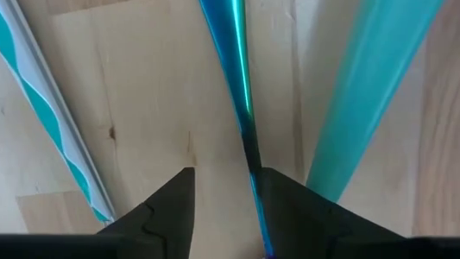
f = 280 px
Operator: Would pushing the plain teal handle @ 374,67 to the right, as seen from the camera, move it toward the white-and-teal striped handle @ 28,85?
Robot: no
Operator: Is the white-and-teal striped handle @ 28,85 lost if only the left half of the frame is kept?
Robot: no
Operator: If the image is turned a quarter turn clockwise, does the shiny blue handle @ 222,32 end up higher or lower than the plain teal handle @ 374,67?
Robot: higher
